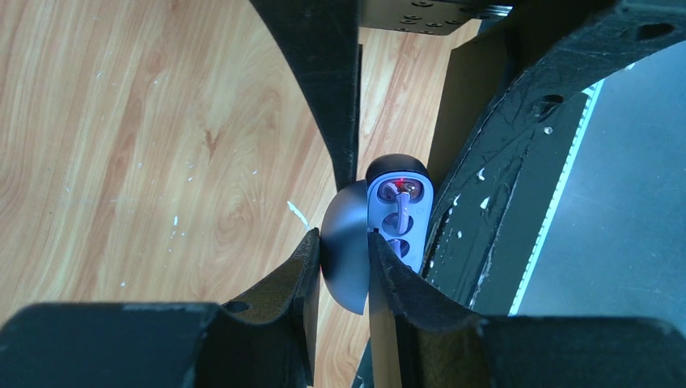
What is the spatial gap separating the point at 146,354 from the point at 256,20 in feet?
1.04

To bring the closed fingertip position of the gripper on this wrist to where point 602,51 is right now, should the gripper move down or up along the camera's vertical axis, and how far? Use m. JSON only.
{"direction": "up", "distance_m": 0.048}

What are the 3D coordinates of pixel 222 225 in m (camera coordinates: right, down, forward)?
(-0.113, 0.025, 0.312)

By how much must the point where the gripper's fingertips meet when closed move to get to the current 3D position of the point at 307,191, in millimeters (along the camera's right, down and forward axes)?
(-38, -23, 177)

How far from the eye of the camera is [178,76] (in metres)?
0.29

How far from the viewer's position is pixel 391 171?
132 mm

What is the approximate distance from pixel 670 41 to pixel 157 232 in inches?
12.99

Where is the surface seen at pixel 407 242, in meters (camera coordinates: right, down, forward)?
(0.025, 0.020, 0.152)

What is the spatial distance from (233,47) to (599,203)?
17.13 inches

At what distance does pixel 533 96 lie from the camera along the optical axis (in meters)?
0.09

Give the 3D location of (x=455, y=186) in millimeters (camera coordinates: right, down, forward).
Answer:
(41, -4, 135)

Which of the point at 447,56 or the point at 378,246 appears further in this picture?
the point at 447,56

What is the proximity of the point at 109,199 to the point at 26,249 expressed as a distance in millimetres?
73

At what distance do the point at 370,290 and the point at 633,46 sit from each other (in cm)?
11.0

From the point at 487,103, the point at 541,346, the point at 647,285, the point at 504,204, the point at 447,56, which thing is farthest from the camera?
the point at 647,285

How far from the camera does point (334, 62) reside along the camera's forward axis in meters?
0.09

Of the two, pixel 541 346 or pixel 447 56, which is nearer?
pixel 541 346

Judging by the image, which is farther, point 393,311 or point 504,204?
point 504,204

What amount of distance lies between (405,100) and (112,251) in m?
0.29

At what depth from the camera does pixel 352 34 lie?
7.5cm

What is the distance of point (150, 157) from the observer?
0.949ft

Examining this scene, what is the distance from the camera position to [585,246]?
0.42 meters

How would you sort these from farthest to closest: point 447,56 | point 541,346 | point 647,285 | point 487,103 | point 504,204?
point 647,285
point 504,204
point 447,56
point 487,103
point 541,346

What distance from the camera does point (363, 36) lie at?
31.8 cm

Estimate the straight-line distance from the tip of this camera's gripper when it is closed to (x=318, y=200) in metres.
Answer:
0.18

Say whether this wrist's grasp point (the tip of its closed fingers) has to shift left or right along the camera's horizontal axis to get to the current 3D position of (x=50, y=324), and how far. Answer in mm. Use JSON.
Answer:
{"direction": "left", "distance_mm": 27}

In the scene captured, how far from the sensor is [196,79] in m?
0.29
